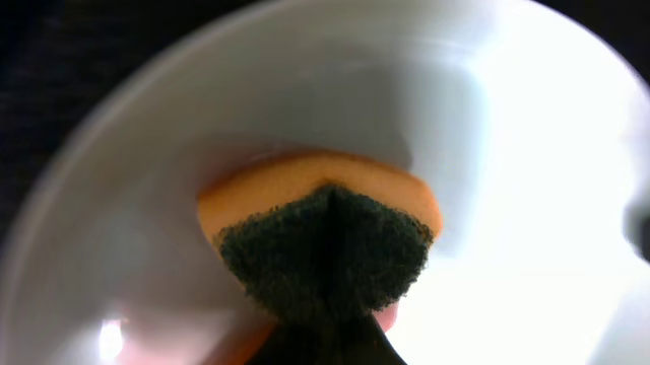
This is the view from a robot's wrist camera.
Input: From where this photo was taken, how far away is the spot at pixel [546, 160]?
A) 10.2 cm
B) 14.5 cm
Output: A)
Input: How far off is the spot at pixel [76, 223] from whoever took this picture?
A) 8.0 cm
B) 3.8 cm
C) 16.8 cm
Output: A)
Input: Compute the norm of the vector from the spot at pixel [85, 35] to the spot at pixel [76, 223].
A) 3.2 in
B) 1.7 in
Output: B)
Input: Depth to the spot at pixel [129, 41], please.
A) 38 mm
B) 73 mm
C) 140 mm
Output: B)
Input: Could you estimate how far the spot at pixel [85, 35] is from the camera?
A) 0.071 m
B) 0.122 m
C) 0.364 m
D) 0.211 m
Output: A)
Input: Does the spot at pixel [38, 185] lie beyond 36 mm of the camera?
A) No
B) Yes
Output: B)
